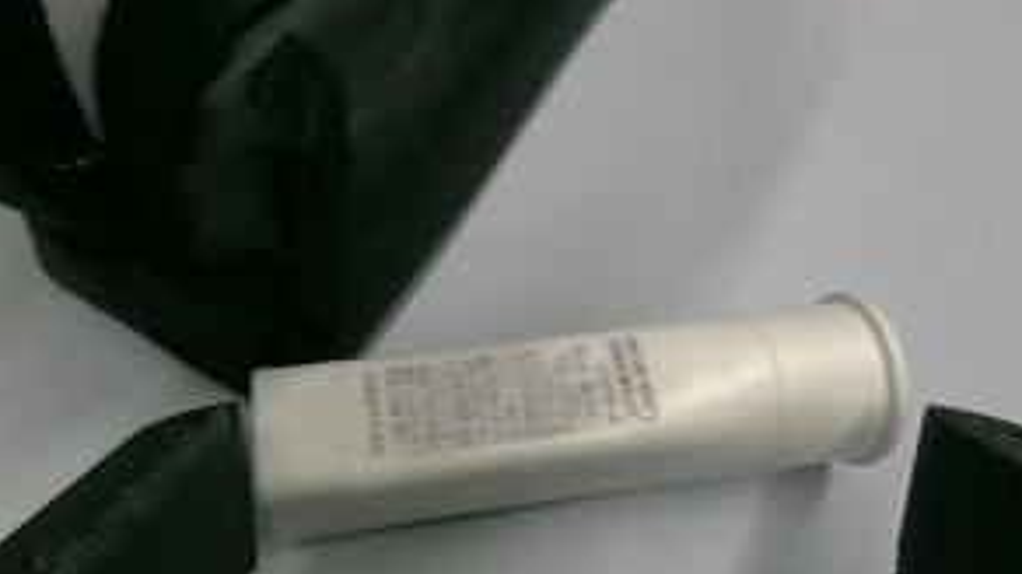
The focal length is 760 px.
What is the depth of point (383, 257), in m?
0.107
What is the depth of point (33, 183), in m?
0.075
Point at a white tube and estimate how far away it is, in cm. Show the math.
Pixel: (565, 421)
Edges: (566, 337), (586, 493)
Size in pixels = sqrt((586 - 566)**2 + (493 - 337)**2) = 157 px
Real size ~ 2.2 cm
Distance from the camera = focal length * real size / size in pixels = 760 * 2.2 / 157 = 10.6 cm
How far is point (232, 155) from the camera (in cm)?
7.8
